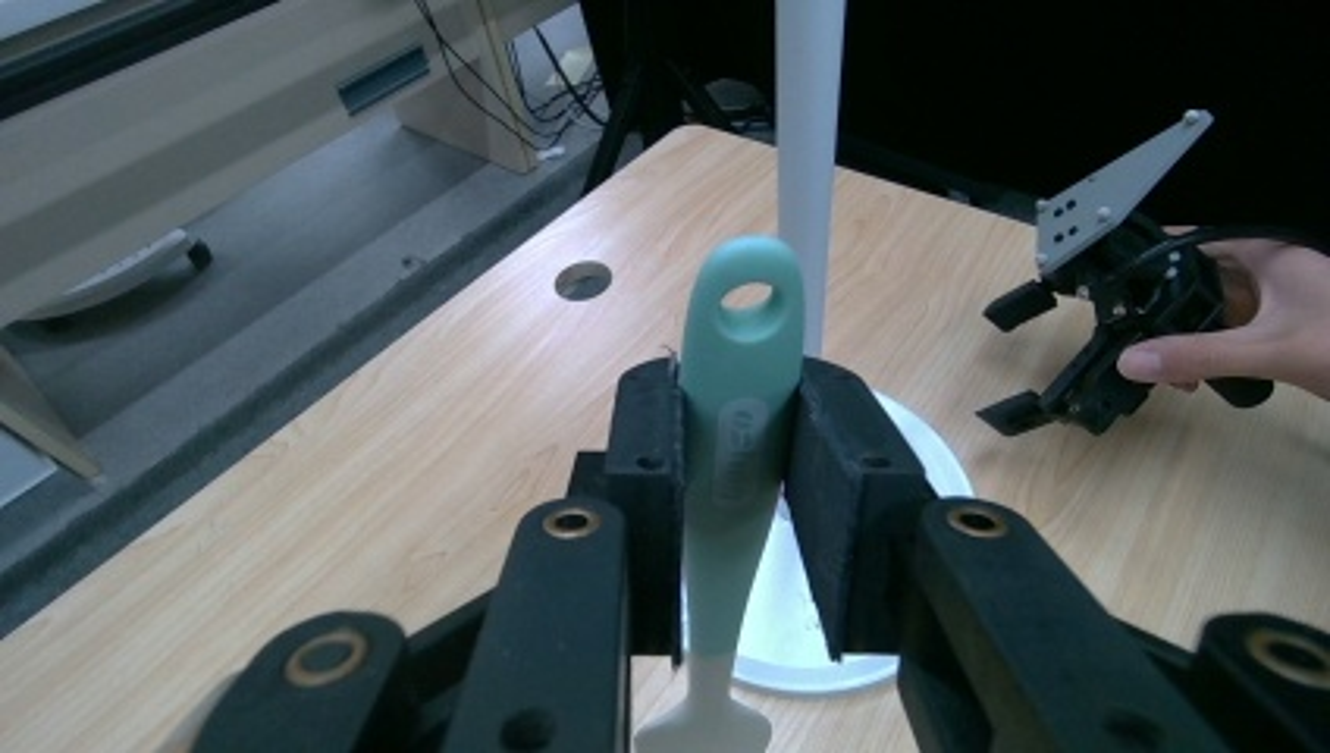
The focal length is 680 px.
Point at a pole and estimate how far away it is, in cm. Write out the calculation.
Pixel: (810, 155)
Opposite edges: (779, 177), (832, 177)
Apparent size = 832 - 779 = 53 px
Physical size ≈ 1.7 cm
Depth = focal length * physical size / apparent size = 680 * 1.7 / 53 = 21.8 cm
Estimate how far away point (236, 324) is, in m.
1.574
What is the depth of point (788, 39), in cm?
19.3
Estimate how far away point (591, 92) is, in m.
2.035
